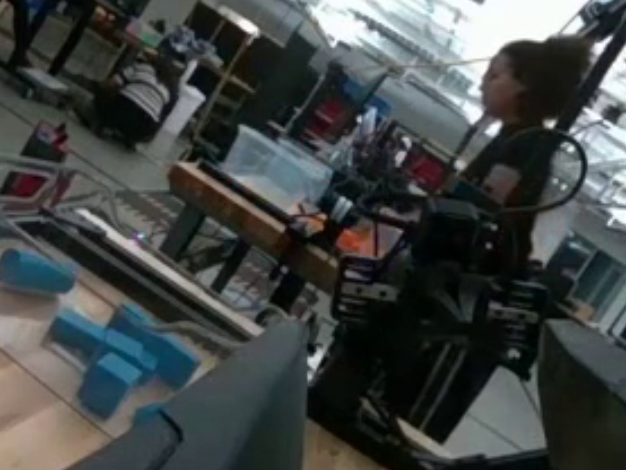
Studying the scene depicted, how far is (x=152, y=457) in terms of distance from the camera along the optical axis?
66mm

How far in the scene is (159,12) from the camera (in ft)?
17.49

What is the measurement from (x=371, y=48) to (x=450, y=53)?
558 mm

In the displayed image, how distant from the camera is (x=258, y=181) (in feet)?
6.99

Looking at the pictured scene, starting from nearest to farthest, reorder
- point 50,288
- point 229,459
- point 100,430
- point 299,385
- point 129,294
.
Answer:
point 229,459 < point 299,385 < point 100,430 < point 50,288 < point 129,294

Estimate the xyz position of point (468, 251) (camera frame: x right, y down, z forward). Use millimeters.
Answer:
(133, 14, 616)

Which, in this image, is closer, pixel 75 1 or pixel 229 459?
pixel 229 459

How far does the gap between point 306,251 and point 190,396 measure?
173.6 cm

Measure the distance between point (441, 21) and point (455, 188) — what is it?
462.0 cm

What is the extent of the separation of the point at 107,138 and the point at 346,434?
4724 millimetres

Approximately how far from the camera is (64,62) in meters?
5.34

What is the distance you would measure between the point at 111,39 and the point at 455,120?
250.4 cm

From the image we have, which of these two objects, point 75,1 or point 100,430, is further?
point 75,1

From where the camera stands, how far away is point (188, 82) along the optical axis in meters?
5.33

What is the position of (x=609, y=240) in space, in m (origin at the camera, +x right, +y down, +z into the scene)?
(1.951, 0.038, 4.685)

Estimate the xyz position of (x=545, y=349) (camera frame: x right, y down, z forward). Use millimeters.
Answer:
(33, 16, 103)

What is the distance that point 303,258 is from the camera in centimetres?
181.6

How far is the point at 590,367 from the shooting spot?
0.281 feet

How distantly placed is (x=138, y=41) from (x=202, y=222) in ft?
12.34

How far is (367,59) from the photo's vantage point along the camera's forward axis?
16.868ft

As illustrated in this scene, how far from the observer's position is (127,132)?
5165 millimetres

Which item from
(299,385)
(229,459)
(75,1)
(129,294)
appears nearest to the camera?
(229,459)
